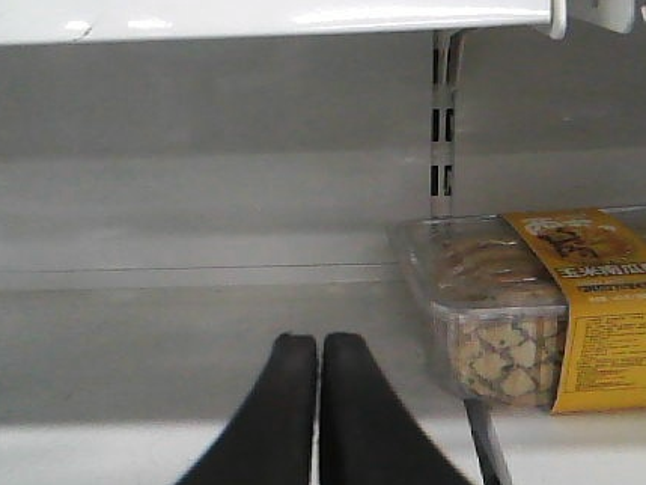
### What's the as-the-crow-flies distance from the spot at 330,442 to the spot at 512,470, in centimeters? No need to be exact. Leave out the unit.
37

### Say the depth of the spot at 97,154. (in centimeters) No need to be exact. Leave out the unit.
65

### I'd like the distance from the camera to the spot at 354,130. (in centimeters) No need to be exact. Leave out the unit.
63

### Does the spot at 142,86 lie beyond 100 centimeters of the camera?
no

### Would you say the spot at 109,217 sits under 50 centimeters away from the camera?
no

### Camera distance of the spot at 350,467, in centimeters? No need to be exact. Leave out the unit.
8

